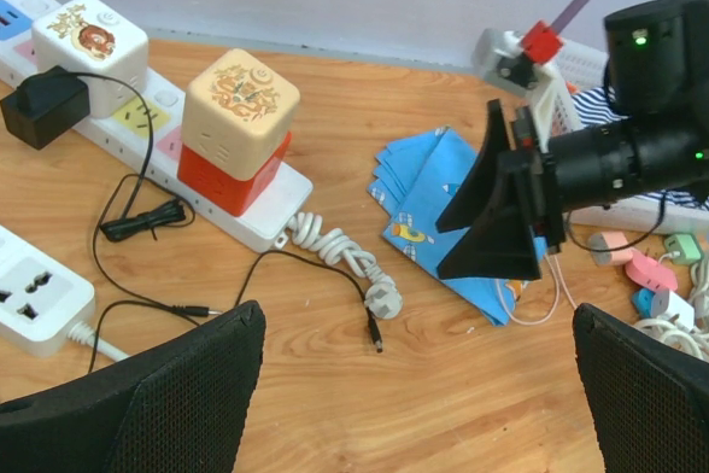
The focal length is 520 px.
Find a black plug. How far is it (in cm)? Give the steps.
Position in the image: (44, 107)
Opposite edges: (10, 131), (80, 80)
Size in pixels = √((80 − 10)² + (131 − 80)²) = 87 px
Actual size ≈ 5.8 cm
Distance = focal length × actual size ÷ size in pixels = 520 × 5.8 ÷ 87 = 34.7 cm
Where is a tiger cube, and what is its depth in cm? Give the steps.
Position in the image: (242, 99)
Opposite edges: (205, 158), (267, 66)
Size in pixels = √((267 − 205)² + (158 − 66)²) = 111 px
Actual size ≈ 7.5 cm
Distance = focal length × actual size ÷ size in pixels = 520 × 7.5 ÷ 111 = 35.1 cm
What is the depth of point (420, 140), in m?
0.594
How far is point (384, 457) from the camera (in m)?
0.411
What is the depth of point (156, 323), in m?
0.380
